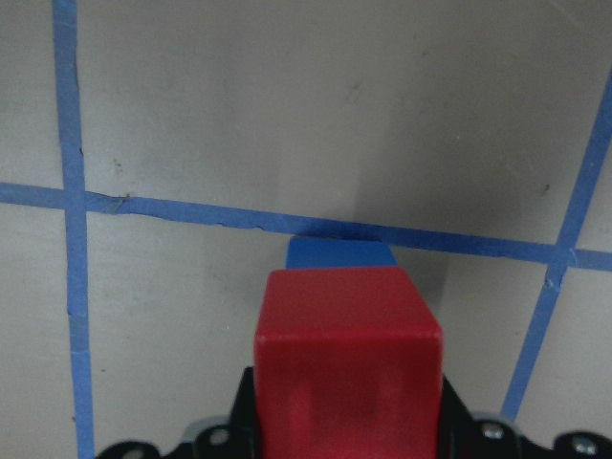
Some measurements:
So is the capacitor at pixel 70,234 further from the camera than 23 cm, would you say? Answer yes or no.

No capacitor in view, so I can't say.

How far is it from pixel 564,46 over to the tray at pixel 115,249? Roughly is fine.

I don't see the tray anywhere in the frame.

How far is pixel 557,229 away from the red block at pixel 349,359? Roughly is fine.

The distance is about 15 cm.

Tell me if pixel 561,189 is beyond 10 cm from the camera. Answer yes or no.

yes

